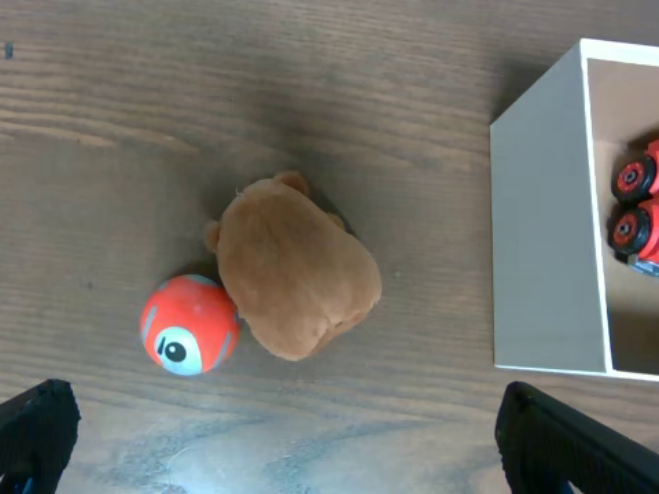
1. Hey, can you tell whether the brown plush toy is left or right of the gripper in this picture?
right
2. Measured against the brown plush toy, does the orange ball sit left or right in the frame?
left
